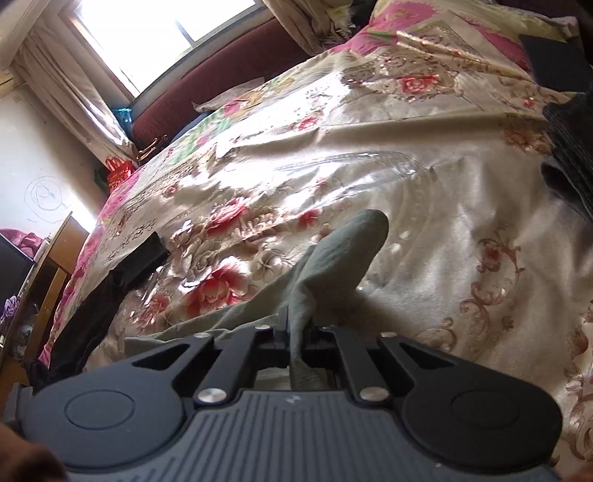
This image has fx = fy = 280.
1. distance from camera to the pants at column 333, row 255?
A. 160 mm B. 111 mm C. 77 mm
A.
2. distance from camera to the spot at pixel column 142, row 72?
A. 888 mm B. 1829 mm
B.
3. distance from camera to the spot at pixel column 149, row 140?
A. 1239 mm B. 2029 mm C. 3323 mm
B.
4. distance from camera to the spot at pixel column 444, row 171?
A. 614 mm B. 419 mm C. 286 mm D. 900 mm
C.
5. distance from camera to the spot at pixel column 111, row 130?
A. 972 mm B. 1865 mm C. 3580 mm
B.
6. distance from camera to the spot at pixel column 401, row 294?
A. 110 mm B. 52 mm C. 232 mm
C.
